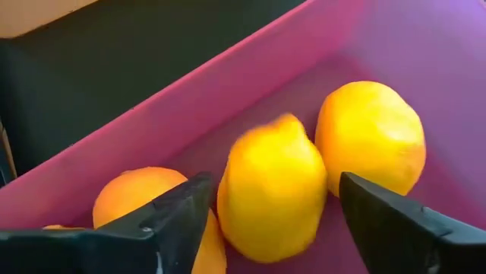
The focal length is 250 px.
### Can you confirm the jaws are lined up with the magenta-pink tray near x=228, y=99 to within 10 millimetres?
No.

### what in-plane offset gets the end effector aligned with the blurred yellow lemon near x=273, y=194 in the wrist cam view
Roughly is fine. Write numbers in words.
Two millimetres to the right, then two millimetres down.

### Approach-axis distance from fingertips to the magenta-pink tray near x=228, y=99, please. Roughly is fine. Write numbers in words.
Forty-four millimetres.

